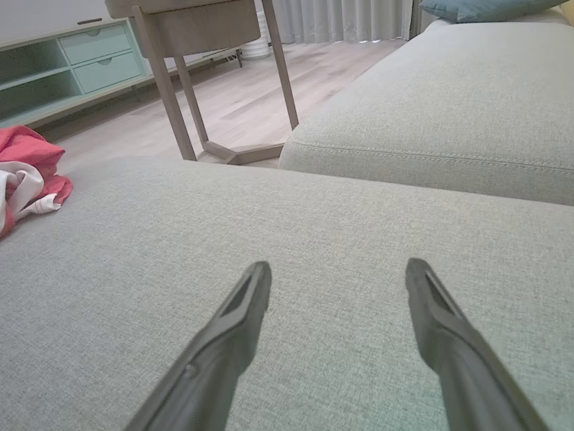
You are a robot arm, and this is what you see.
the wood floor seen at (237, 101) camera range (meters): 2.172
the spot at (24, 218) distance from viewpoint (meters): 0.383
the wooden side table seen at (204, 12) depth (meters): 0.940
